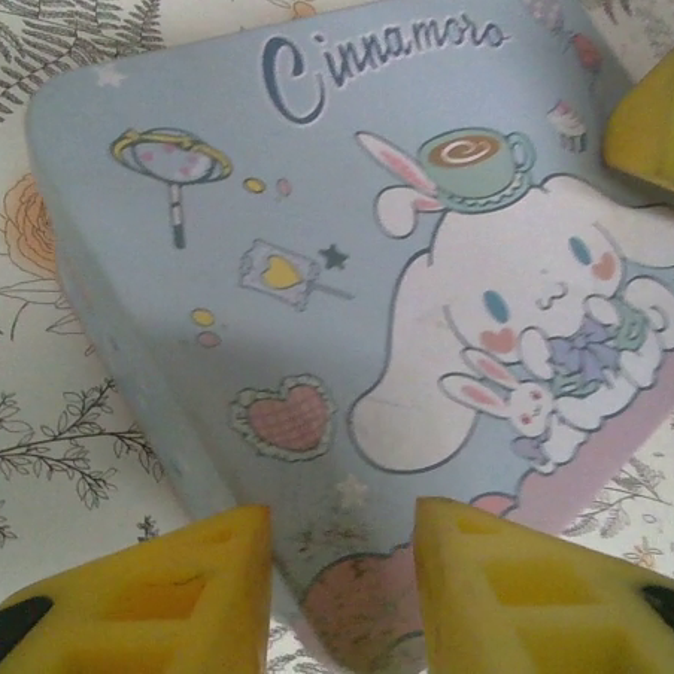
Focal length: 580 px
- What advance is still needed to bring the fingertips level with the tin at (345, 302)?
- 3.7 cm.
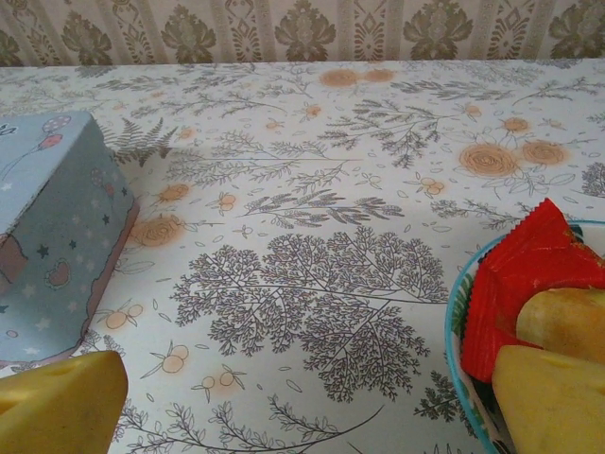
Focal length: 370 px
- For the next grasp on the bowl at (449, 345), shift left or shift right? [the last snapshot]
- Right.
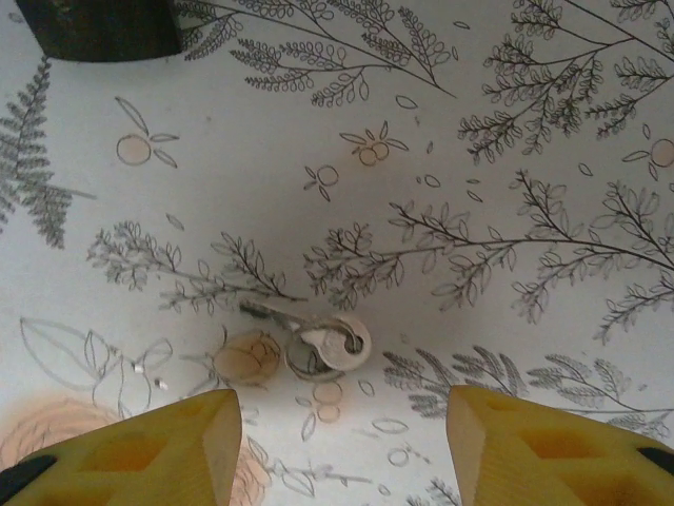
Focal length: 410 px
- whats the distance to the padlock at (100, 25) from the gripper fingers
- 10.2 cm.
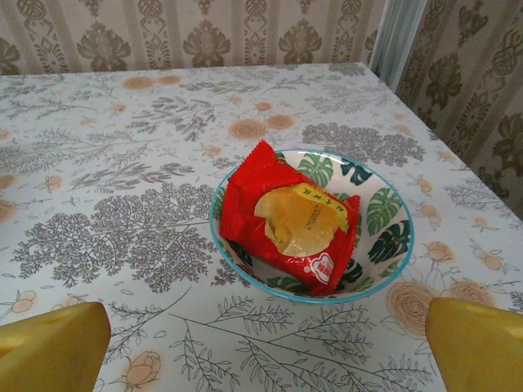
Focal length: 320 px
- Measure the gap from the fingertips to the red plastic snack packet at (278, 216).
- 11.2 cm.
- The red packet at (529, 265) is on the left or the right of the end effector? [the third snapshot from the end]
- Right.
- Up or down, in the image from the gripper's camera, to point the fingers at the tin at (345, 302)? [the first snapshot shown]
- Up.
